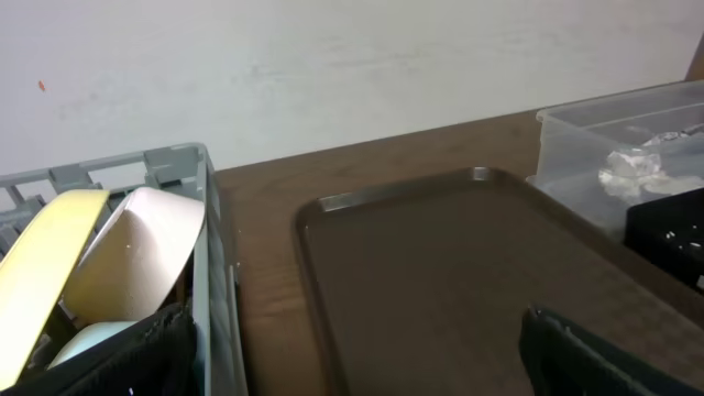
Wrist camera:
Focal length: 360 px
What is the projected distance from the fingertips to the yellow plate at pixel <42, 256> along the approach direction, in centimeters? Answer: 5.2 centimeters
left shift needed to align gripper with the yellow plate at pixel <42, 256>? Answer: yes
